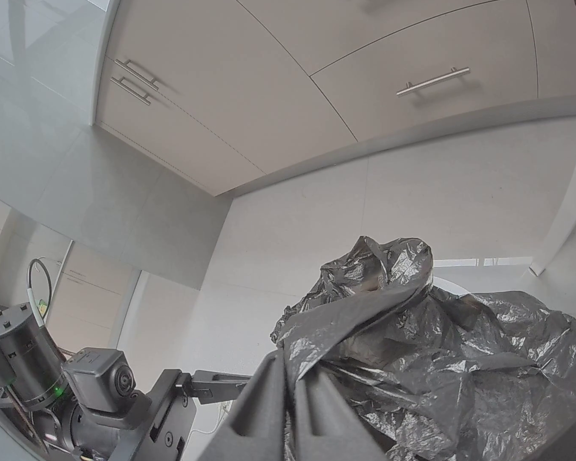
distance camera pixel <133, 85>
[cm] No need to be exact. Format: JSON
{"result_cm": 50}
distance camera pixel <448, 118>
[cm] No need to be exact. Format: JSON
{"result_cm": 45}
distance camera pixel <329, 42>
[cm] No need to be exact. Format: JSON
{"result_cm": 34}
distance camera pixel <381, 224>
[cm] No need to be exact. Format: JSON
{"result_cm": 54}
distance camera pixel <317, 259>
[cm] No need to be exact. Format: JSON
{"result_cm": 63}
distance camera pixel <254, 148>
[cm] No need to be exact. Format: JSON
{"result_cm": 70}
